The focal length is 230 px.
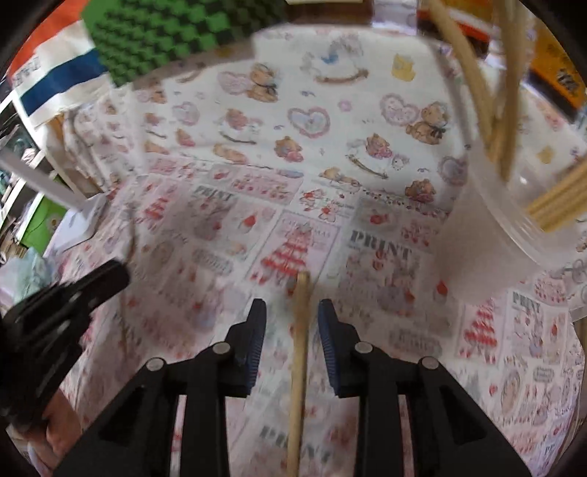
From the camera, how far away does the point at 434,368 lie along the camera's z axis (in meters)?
0.06

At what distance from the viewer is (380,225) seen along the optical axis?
0.559 feet

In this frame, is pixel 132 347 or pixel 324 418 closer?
pixel 324 418

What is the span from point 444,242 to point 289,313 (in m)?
0.13

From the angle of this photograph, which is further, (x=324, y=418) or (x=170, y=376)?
(x=324, y=418)

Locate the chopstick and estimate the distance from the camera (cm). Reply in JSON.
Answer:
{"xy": [299, 352], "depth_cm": 12.8}

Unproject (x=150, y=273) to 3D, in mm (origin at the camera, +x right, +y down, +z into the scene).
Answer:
(-127, 23, 172)

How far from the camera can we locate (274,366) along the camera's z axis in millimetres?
128

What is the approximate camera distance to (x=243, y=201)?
199 mm

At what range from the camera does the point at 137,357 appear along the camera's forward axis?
0.13m

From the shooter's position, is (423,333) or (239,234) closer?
(423,333)

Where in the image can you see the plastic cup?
(488, 242)

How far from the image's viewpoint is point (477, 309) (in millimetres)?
124

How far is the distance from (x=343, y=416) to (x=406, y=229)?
0.15 meters

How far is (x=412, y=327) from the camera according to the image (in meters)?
0.13

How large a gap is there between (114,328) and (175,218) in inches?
4.93

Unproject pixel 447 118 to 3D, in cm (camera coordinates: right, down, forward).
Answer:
(11.2, -9.3, 11.3)

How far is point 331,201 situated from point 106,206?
326 mm

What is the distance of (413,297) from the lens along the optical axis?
0.454ft
